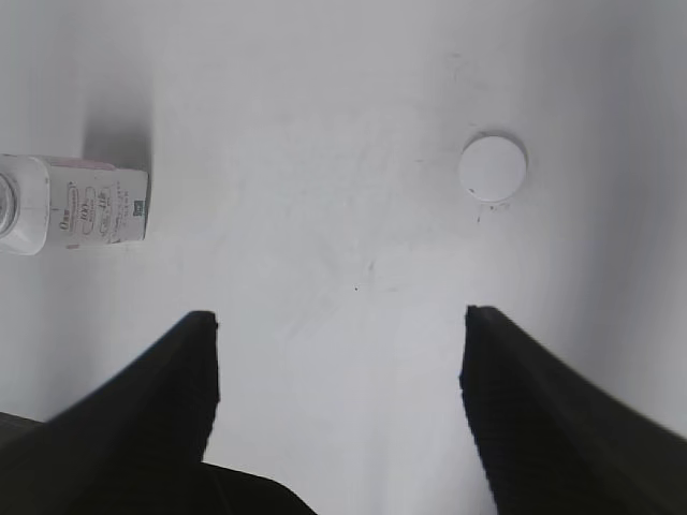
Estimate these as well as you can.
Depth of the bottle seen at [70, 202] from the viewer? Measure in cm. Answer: approximately 32.2 cm
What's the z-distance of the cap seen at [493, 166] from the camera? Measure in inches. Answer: approximately 12.5 in
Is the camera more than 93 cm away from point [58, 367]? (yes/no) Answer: no
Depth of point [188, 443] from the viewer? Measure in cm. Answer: approximately 10.2 cm
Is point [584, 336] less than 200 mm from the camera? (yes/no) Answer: no
